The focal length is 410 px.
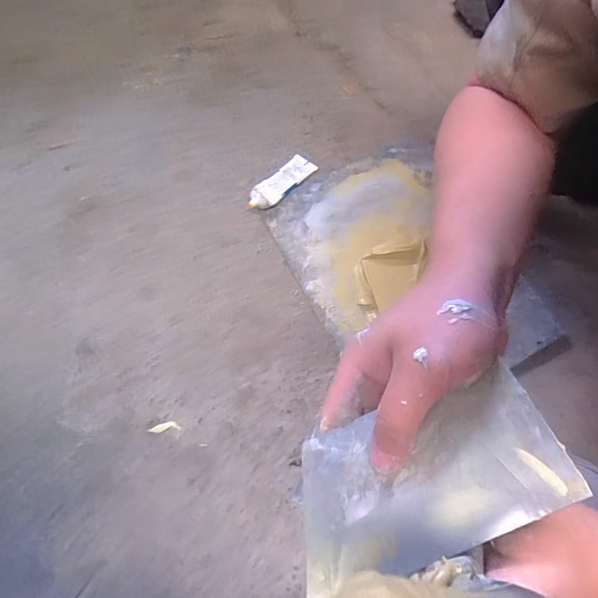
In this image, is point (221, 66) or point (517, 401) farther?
point (221, 66)

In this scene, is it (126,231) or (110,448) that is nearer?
(110,448)

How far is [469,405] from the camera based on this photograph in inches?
8.72

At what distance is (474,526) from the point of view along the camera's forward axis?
0.203 m

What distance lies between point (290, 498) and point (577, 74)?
58.8 cm

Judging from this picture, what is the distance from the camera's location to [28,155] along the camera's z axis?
32.30 inches

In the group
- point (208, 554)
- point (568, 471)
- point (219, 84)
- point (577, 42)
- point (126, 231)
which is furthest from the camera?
point (219, 84)

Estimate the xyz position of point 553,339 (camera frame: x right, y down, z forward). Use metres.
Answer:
(0.398, 0.062, 0.626)

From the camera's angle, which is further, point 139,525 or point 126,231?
point 126,231

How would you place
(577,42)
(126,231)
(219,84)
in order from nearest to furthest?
(577,42), (126,231), (219,84)

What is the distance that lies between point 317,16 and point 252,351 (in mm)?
744

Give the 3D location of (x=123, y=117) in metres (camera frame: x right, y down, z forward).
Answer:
(-0.361, -0.379, 0.837)

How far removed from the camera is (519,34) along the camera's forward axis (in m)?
0.270

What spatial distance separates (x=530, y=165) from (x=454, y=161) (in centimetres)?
5.7

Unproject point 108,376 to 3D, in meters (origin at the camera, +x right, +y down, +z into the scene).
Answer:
(-0.302, 0.120, 0.680)

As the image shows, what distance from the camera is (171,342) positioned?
27.12 inches

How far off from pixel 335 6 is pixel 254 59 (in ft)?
0.739

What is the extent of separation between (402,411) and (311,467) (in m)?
0.066

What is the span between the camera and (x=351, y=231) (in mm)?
707

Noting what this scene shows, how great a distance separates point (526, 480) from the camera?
0.665 feet

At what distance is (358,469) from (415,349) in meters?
0.075

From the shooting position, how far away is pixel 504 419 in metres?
0.214

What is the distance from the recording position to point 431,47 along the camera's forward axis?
82.6cm
